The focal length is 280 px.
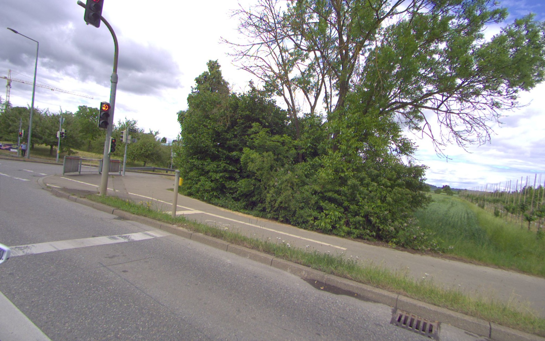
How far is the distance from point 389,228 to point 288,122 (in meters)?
7.65

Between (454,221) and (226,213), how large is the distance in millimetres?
15505

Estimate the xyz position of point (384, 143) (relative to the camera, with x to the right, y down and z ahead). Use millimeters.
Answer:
(4234, -1264, 10683)

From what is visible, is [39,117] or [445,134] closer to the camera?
[445,134]

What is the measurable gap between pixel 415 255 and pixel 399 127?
17.7 feet

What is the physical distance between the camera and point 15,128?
37.4m

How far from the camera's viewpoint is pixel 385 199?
10.6 meters

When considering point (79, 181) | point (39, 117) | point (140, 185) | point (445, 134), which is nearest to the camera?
point (445, 134)

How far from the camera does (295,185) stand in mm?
10505

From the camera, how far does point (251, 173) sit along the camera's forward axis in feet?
40.1

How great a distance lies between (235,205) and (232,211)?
54 centimetres

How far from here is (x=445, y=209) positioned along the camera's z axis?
2582 cm

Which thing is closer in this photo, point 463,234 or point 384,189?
point 384,189

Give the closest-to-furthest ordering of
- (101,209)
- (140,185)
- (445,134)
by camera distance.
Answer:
(101,209) < (445,134) < (140,185)

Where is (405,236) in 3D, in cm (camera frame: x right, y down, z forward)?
(461, 197, 977)

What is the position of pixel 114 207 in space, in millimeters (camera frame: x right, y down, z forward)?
(-4390, 785, 7715)

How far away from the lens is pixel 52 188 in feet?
35.0

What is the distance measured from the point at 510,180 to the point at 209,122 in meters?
22.4

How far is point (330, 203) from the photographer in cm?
988

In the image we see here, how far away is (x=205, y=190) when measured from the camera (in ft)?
43.7

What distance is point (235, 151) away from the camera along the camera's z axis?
1332 centimetres

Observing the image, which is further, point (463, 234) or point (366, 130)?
point (463, 234)

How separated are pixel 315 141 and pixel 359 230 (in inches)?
201
